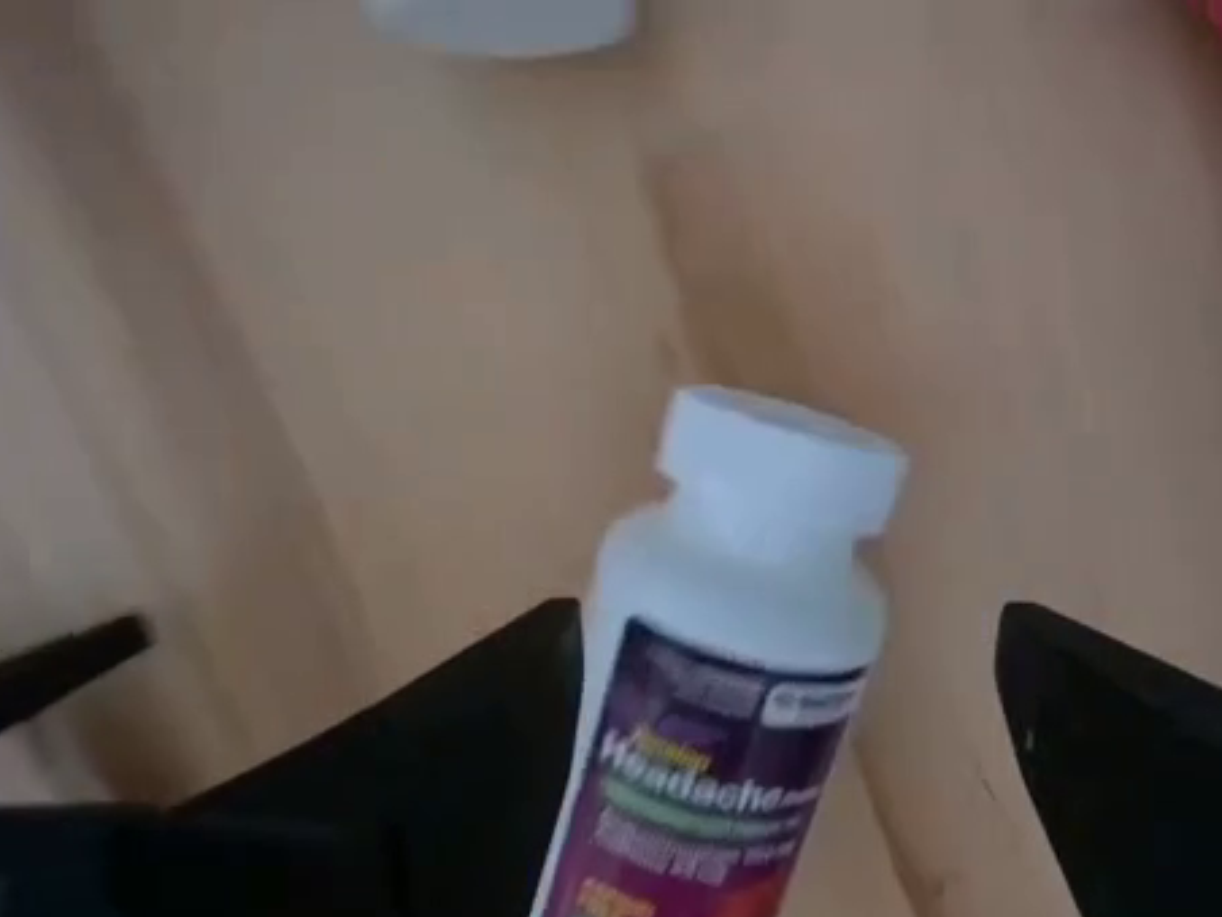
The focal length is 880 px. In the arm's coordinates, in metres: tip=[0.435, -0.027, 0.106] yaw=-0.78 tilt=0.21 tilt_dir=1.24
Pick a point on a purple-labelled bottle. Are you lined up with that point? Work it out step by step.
Purple-labelled bottle: pixel (728, 707)
Spot straight below the gripper: (810, 549)
Gap right in the picture ≈ -0.015 m
Gap up in the picture ≈ -0.029 m
Picture right, in the arm's axes = (cos(yaw), sin(yaw)) = (cos(-0.78), sin(-0.78)) = (0.711, -0.703)
Picture up, in the arm's axes = (-sin(yaw), cos(yaw)) = (0.703, 0.711)
Move = gap right × picture right + gap up × picture up = -0.015 × (0.711, -0.703) + (-0.029) × (0.703, 0.711) = (-0.031, -0.010) m
Target = tip + move = (0.435, -0.027) + (-0.031, -0.010) = (0.404, -0.037) m
Length of the move = √((-0.031)² + (-0.010)²) = 0.033 m
Lined up (within 0.02 m)? 0.033 ≥ 0.02, so no
